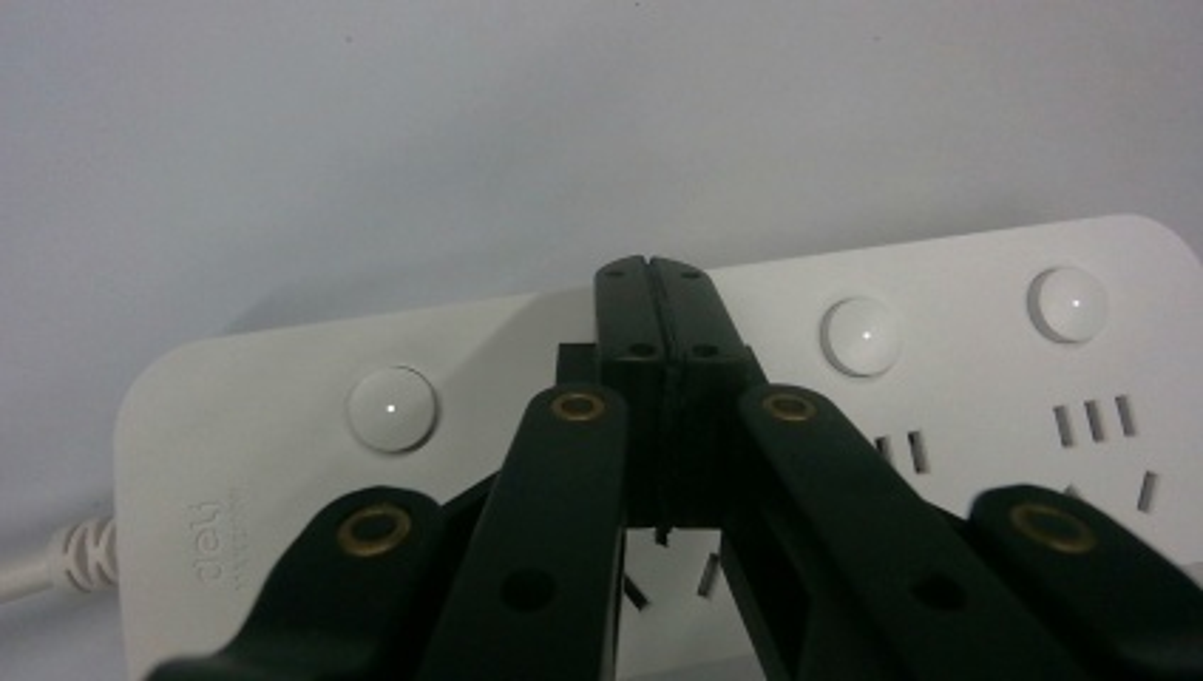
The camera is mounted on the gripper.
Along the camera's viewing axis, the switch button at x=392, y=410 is 106 millimeters out.
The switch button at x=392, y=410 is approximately 14 millimeters in width.
